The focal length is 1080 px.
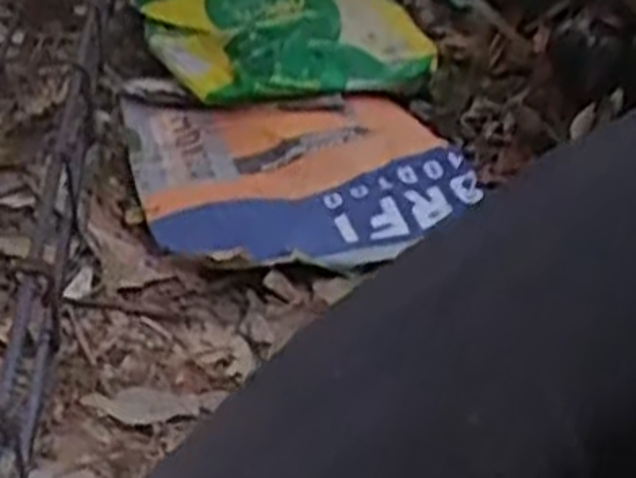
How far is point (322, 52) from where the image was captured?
131.0 cm

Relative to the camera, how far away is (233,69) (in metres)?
1.299

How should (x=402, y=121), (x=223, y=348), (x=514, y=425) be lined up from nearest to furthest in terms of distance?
(x=514, y=425)
(x=223, y=348)
(x=402, y=121)

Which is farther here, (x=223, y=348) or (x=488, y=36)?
(x=488, y=36)

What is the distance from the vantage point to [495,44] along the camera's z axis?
4.392 feet

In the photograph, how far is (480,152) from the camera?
1247mm

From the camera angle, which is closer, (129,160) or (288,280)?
(288,280)

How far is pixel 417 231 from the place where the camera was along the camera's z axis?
44.35 inches

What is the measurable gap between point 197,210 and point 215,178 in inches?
3.16

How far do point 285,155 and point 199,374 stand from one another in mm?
335

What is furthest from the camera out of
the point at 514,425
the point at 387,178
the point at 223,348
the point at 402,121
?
the point at 402,121

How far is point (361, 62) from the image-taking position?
1.290m

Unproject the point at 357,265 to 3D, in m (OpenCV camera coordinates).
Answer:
(0.039, 0.027, 1.102)

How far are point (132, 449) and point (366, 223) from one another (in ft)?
1.133

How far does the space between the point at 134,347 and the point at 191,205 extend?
20.1 cm

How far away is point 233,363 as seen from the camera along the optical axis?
1023mm

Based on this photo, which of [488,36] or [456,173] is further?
[488,36]

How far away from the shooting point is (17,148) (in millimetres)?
1240

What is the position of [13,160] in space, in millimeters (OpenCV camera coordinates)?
(-341, -88, 1198)

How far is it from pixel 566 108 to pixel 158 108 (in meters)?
0.486

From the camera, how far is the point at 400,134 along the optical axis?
126.6cm

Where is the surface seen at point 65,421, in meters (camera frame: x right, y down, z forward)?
(-0.221, 0.160, 0.949)

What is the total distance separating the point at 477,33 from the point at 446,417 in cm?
118.9
